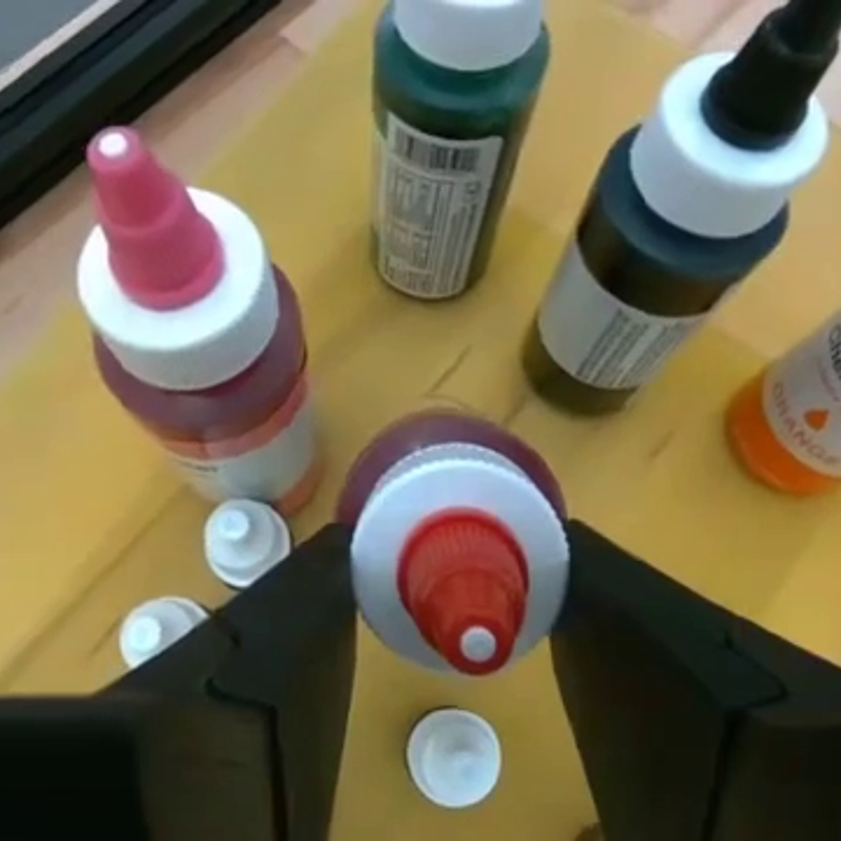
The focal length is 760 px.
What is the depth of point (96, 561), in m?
0.185
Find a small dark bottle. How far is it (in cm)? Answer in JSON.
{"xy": [680, 225], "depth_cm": 12.8}
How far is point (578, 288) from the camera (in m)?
0.158
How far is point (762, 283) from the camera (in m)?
0.215
